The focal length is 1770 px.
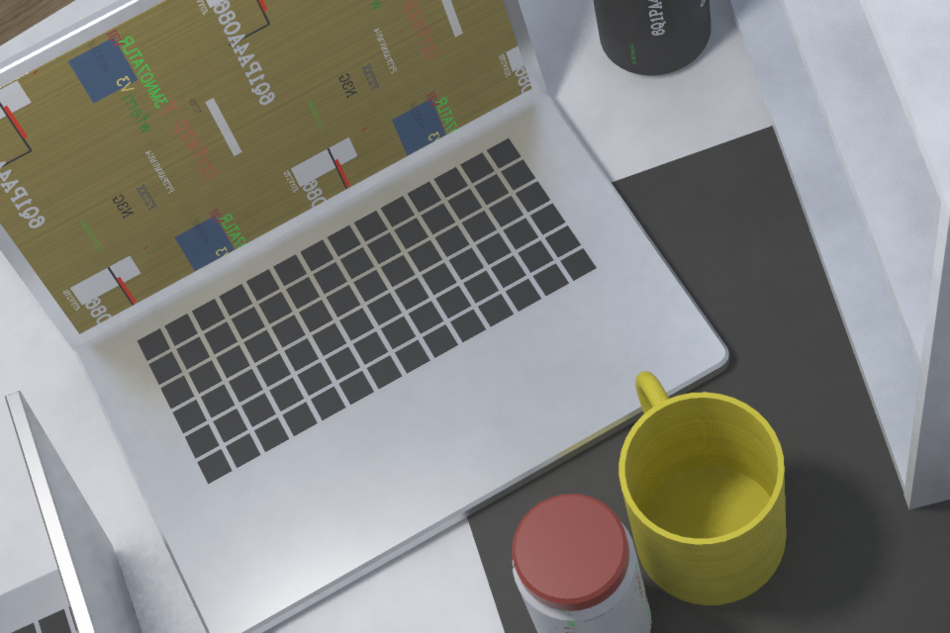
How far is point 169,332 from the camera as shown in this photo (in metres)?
1.09

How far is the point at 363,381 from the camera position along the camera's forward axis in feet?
3.45

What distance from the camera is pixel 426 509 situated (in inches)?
39.70

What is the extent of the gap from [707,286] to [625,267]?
1.95 inches

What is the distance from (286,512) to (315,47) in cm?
26.9

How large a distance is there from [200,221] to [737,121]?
339 mm

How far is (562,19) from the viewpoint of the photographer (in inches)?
46.01

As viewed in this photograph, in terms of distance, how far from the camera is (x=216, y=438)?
105.2 cm

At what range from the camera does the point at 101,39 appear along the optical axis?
37.74 inches

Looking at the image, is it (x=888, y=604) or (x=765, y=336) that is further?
(x=765, y=336)

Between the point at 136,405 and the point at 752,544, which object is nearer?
the point at 752,544

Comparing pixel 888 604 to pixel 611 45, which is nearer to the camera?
pixel 888 604

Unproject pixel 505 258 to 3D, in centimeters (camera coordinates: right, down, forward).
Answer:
(1.8, -3.5, 107.6)

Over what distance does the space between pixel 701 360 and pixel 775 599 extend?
145 millimetres

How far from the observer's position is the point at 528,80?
1114 millimetres

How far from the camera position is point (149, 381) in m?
1.08

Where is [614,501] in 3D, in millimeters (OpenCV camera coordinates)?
(79, 105, 1005)
